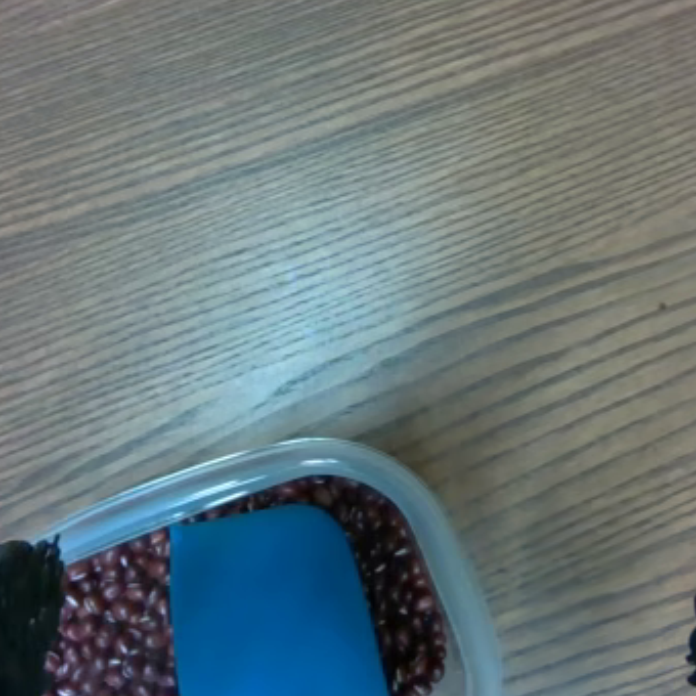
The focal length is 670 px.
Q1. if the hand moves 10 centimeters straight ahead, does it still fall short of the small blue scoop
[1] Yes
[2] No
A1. 2

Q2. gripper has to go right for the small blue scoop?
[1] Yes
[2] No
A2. 2

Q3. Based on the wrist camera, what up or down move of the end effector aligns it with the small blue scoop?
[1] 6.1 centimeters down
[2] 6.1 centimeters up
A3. 1

